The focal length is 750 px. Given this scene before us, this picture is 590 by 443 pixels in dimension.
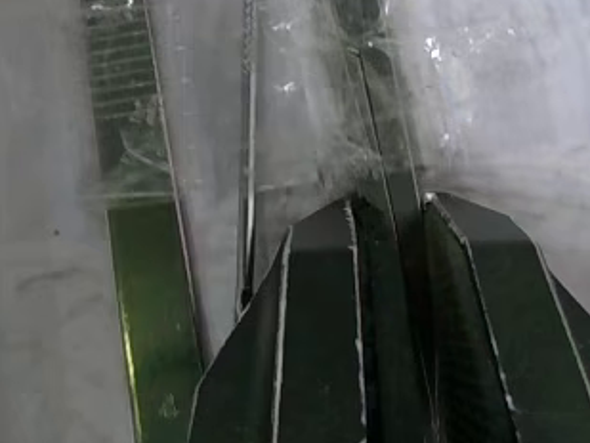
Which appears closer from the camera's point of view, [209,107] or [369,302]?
[369,302]

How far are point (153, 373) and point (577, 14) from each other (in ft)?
0.251

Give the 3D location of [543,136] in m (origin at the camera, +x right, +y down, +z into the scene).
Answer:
(0.034, -0.012, 0.100)

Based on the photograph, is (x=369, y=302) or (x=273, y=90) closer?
(x=369, y=302)

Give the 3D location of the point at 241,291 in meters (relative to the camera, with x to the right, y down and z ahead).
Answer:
(-0.007, 0.009, 0.099)

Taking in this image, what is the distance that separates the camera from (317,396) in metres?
0.064

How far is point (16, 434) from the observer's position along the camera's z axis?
0.096m

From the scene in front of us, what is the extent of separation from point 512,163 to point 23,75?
6.9 cm

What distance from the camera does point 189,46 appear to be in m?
0.104

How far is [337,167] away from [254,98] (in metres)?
0.015

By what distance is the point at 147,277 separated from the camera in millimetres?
99

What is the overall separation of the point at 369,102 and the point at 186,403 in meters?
0.047

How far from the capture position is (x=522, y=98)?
0.332 ft

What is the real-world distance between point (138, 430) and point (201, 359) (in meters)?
0.012

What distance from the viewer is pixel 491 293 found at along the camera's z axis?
7.5 centimetres

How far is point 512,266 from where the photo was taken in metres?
0.082

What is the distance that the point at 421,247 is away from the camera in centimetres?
10.0

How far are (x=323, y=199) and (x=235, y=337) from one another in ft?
0.102

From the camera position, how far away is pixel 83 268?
0.100 meters

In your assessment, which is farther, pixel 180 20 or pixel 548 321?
pixel 180 20

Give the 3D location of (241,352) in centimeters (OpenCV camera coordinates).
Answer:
(-0.5, 1.2, 7.2)
